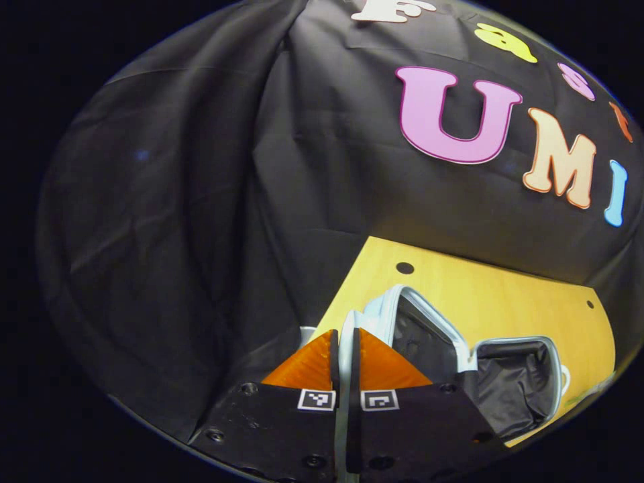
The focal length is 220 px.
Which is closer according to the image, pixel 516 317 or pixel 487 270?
pixel 516 317

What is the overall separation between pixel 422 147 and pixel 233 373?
105.8 cm

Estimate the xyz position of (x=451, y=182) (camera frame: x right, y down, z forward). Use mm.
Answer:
(334, -180, 471)

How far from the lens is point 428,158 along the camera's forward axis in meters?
0.46

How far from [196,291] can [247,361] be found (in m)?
0.46

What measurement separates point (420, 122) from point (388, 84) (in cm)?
13.9

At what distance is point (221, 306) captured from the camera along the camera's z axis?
58.4 cm

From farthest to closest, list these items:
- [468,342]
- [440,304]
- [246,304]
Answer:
[246,304], [440,304], [468,342]

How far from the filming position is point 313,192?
2.133 ft

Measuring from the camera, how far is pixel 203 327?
51.6 cm

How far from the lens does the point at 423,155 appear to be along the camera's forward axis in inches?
18.12

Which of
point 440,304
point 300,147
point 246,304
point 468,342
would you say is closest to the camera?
point 468,342

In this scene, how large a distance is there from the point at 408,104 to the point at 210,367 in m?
1.05

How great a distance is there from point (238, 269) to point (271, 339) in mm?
428

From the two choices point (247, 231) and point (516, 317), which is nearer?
point (516, 317)

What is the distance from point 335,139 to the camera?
52.3 cm

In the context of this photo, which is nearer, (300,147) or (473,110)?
(473,110)

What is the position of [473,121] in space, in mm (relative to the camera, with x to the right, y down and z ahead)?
(351, -341, 344)

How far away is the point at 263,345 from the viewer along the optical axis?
0.80 meters

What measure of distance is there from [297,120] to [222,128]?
21.2 centimetres

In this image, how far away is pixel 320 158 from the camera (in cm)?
57.4

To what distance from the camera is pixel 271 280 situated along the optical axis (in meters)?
0.77

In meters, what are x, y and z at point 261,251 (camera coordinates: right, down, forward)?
(-0.206, 0.039, 0.711)
